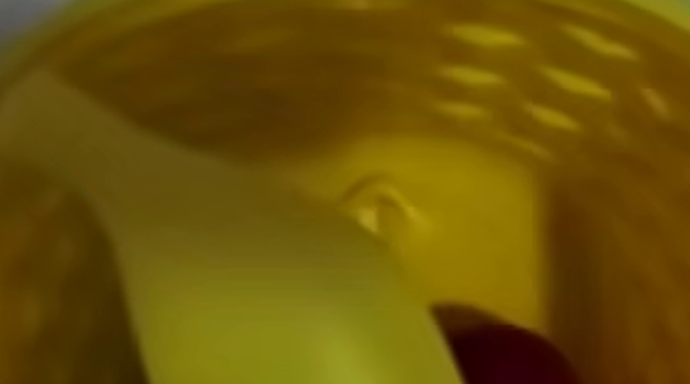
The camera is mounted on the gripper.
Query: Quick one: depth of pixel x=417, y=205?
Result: Close to 28.1cm.
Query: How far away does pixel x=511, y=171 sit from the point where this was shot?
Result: Somewhere near 27.3cm.
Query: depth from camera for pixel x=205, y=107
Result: Around 24.7cm.
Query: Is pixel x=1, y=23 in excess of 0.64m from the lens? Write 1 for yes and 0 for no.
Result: 0
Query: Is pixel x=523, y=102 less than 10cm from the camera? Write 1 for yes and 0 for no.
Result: 0
